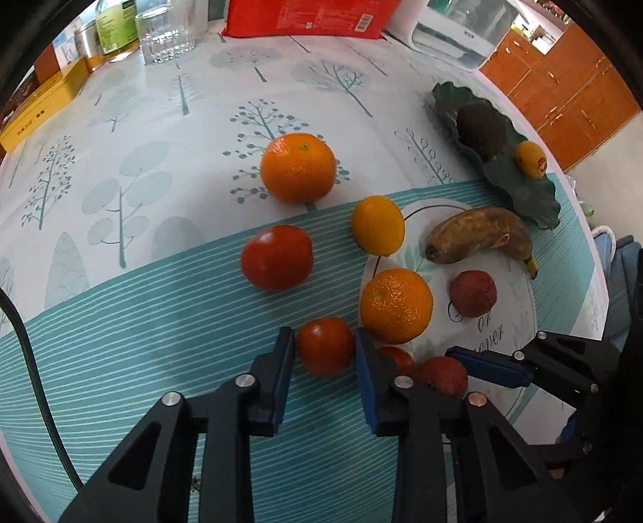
So how far is the point at x=476, y=136 from the point at x=267, y=338? I need it in centimeters.
I get 25.9 cm.

So how far is the point at x=254, y=274 from the point at x=453, y=102? I need it in centimeters.
I get 32.7 cm.

So how far is the point at x=394, y=456 from the point at x=468, y=246? I need it in centimeters.
I get 14.7 cm.

Next: the point at x=254, y=274 or the point at x=320, y=93, which is closer to the camera?
The point at x=254, y=274 is the nearer one.

From the camera, how far is the point at x=476, y=136? I need it in centimeters.
Somewhere near 18.5 cm.

What's the additional depth of the point at x=468, y=246 compared with the point at x=394, y=456? I need it in centimeters.
The gap is 2.6 cm.

